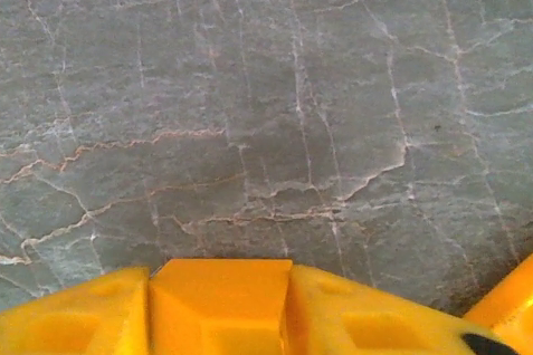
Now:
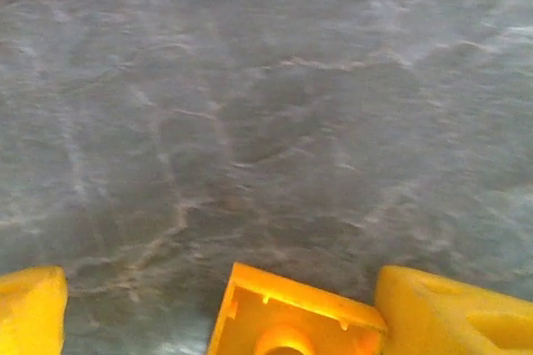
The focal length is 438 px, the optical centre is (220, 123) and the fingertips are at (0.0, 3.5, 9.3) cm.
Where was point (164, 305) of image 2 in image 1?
[366, 243]
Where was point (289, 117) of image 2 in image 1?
out of view
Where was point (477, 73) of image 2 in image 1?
out of view
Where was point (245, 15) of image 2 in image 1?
out of view
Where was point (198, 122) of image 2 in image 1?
[437, 63]
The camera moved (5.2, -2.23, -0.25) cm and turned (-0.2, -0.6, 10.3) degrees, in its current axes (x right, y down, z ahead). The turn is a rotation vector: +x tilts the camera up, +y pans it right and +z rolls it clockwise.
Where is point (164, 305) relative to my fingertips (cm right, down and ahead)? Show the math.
Match in image 1: (366, 243)
Lens distortion: small
Corrected for the turn = (366, 243) rotated by (0.2, 0.6, -10.3) degrees = (390, 213)
Disparity in x = 390 - 164 = 226 px
Pixels from centre = 390 - 220 = 170 px
Depth = (focal length * move right - pixels from centre * move ahead) / disparity = (438 * 5.2 - 170 * (-0.25)) / 226 = (2277.6 - (-42.5)) / 226 = 2320.1 / 226 = 10.3 cm
Right of the camera = (x - centre x) * depth / focal length = (164 - 220) * 10.3 / 438 = -1.3 cm
Down from the camera = (y - centre y) * depth / focal length = (305 - 123) * 10.3 / 438 = 4.3 cm
Offset = (right, down, depth) - fingertips = (-1.3, 4.3, 10.3) - (0.0, 3.5, 9.3) = (-1.3, 0.8, 1.0) cm
If I closed now, would that point be between the fingertips? maybe
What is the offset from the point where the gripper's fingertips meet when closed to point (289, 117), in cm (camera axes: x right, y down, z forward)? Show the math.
Match in image 1: out of view, so can't triangulate
Depth by eye ~ 9.8 cm
Right of the camera = (x - centre x) * depth / focal length = (289 - 220) * 9.8 / 438 = 1.5 cm
Down from the camera = (y - centre y) * depth / focal length = (117 - 123) * 9.8 / 438 = -0.1 cm
Offset = (right, down, depth) - fingertips = (1.5, -0.1, 9.8) - (0.0, 3.5, 9.3) = (1.5, -3.6, 0.5) cm
If I closed now, would that point be between the fingertips? no
